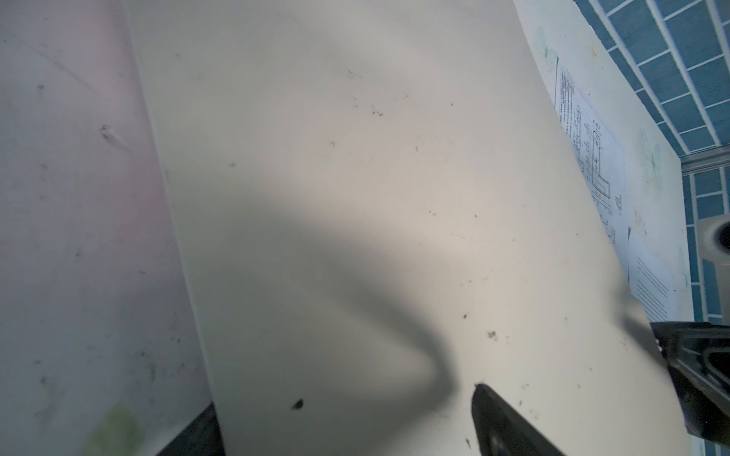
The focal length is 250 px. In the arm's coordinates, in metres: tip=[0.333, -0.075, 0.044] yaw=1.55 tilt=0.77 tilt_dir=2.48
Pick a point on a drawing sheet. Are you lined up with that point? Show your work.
Drawing sheet: pixel (592, 158)
Going straight down, the gripper lands at: (317, 369)
Offset right in the picture: about 0.382 m
Offset up in the picture: about 0.190 m
Picture right, in the arm's axes = (cos(yaw), sin(yaw)) = (cos(1.55), sin(1.55)) = (0.021, 1.000)
Picture up, in the arm's axes = (-sin(yaw), cos(yaw)) = (-1.000, 0.021)
Move = offset right * picture right + offset up * picture up = 0.382 * (0.021, 1.000) + 0.190 * (-1.000, 0.021) = (-0.182, 0.386) m
Goal = tip + move = (0.333, -0.075) + (-0.182, 0.386) = (0.151, 0.311) m
Length of the move = sqrt((-0.182)^2 + 0.386^2) = 0.427 m
Lined up (within 0.02 m)? 0.427 >= 0.02, so no
